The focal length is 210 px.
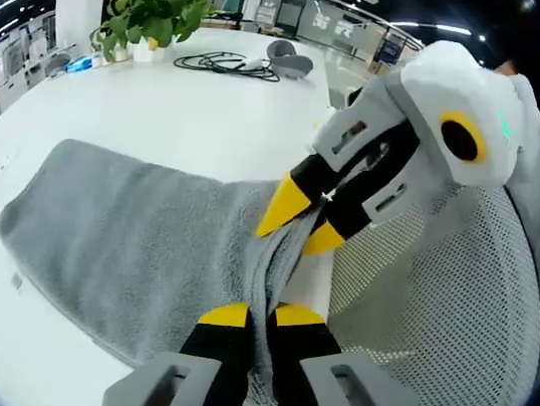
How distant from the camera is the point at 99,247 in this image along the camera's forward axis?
5.33 inches

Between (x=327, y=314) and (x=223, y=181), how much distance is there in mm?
175

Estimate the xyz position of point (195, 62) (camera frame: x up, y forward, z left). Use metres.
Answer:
(0.413, 0.501, 0.219)

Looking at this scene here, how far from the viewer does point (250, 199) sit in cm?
18.7

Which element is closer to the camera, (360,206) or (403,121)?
(403,121)

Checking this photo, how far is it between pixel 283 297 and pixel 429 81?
0.181 m

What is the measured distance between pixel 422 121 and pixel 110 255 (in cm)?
23.2

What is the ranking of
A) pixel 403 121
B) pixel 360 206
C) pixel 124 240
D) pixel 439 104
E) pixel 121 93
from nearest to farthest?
1. pixel 439 104
2. pixel 403 121
3. pixel 360 206
4. pixel 124 240
5. pixel 121 93

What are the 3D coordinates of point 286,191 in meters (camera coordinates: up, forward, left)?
(0.007, 0.128, -0.010)

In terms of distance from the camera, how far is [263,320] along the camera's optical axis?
0.090 metres

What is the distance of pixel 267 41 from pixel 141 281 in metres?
1.310

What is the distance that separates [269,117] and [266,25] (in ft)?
20.334

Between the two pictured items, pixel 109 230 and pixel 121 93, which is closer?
pixel 109 230

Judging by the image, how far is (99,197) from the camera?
162mm

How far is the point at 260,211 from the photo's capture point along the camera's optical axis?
17.9 cm

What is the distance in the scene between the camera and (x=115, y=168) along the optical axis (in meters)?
0.188

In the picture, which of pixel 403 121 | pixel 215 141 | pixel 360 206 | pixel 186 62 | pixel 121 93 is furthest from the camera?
pixel 186 62

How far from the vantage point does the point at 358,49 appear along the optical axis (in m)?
4.305

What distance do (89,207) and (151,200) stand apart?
7.0cm

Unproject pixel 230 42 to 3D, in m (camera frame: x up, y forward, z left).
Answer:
(0.758, 0.787, 0.186)

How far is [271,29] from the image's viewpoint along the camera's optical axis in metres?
4.336

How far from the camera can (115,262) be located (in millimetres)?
134

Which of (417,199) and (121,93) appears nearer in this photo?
(417,199)
